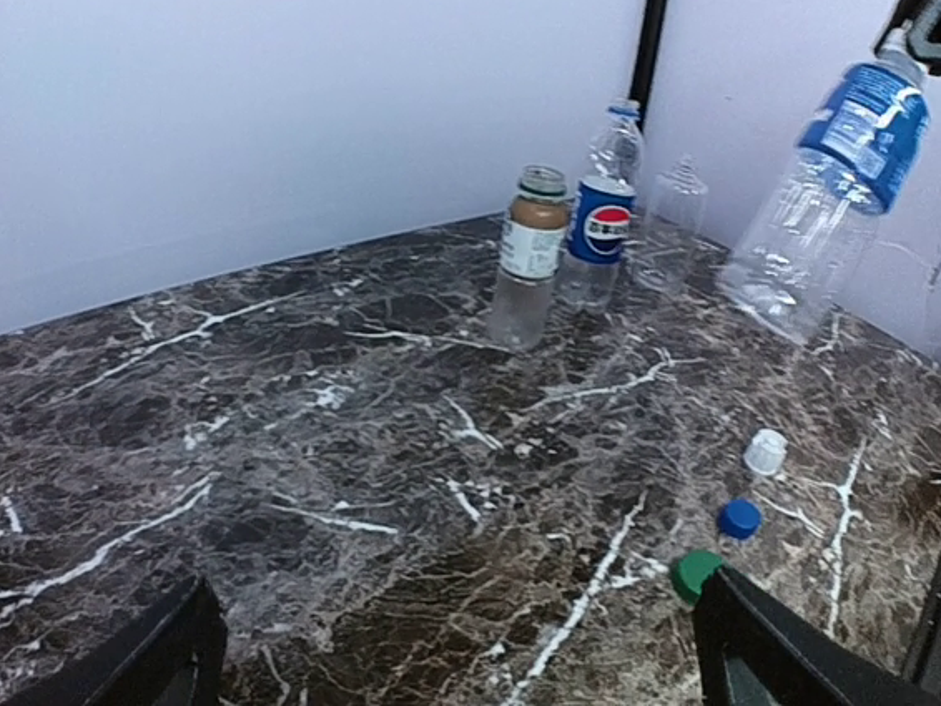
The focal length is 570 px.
How far are the fingers' ends from the white cap located at column 767, row 452? Tell me briefly.
41.0 centimetres.

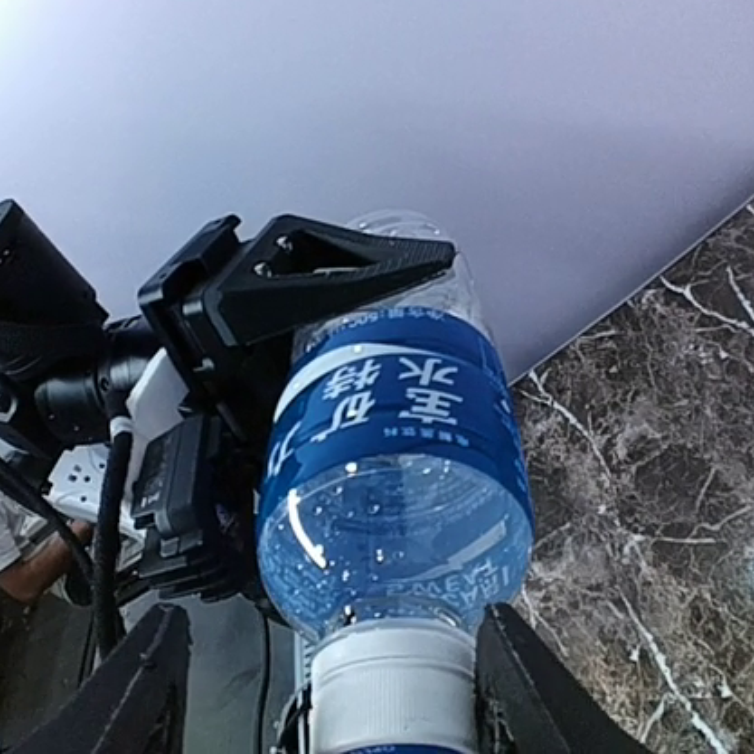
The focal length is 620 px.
How far are the fingers' ends from the white cap located at column 393, row 680? Tell me briefly.
1.3 centimetres.

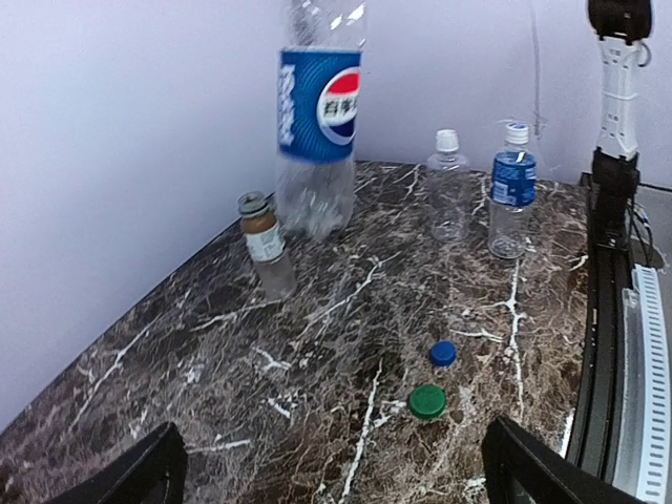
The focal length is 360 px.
How far are the fingers' ends from the dark blue cap? Tell me briefly.
34.4 centimetres.

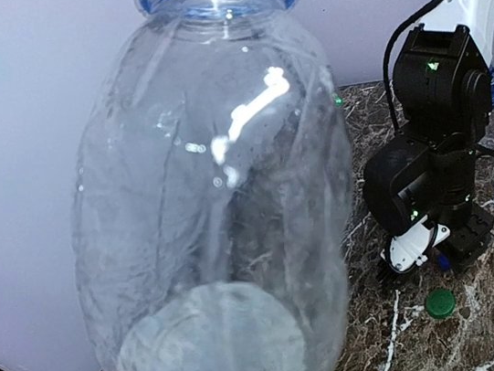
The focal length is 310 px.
How far are the fingers' ends from the green cap? Tell me briefly.
36.3 centimetres.

